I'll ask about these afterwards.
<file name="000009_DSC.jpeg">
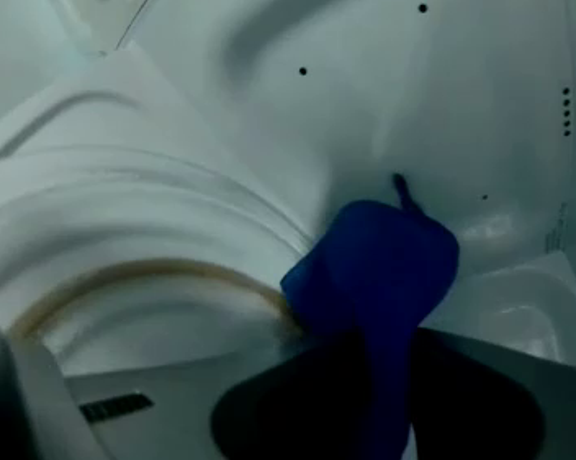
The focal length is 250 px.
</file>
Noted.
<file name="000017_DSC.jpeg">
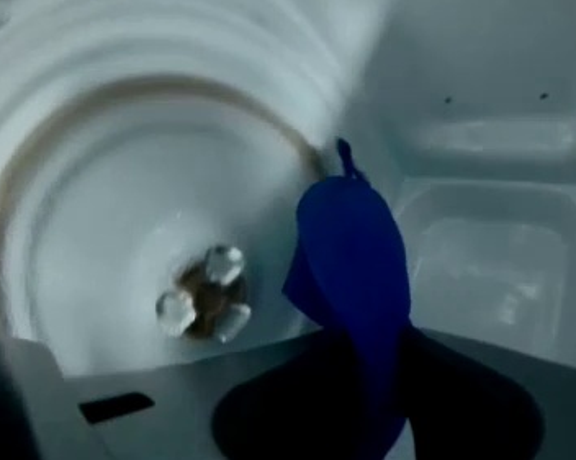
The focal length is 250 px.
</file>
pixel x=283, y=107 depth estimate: 11.9 cm
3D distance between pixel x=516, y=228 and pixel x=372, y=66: 16.7 cm
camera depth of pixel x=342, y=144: 14.8 cm
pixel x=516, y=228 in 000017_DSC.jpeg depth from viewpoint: 13.9 cm
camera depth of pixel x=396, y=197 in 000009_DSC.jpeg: 15.4 cm
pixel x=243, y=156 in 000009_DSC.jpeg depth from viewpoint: 14.2 cm
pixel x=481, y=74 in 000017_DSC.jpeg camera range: 9.7 cm
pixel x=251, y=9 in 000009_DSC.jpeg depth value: 8.5 cm
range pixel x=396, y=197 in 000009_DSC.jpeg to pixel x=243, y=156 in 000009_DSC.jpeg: 10.1 cm
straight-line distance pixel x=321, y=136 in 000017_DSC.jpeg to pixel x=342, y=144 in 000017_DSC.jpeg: 1.9 cm
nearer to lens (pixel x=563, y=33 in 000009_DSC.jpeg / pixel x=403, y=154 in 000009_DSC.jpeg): Pixel x=563, y=33 in 000009_DSC.jpeg
